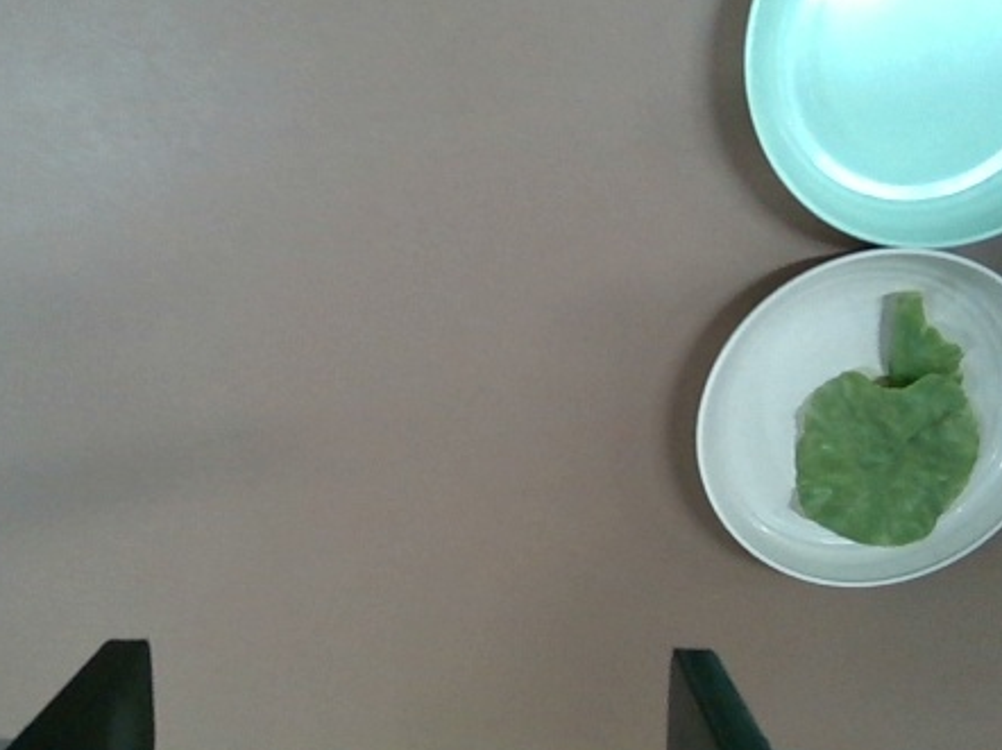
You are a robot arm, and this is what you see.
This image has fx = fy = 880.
viewer distance to the green leaf located at [885, 452] (cm): 49.4
the green leaf located at [885, 452] breadth (cm): 10.0
the mint-green plate depth value (cm): 43.4
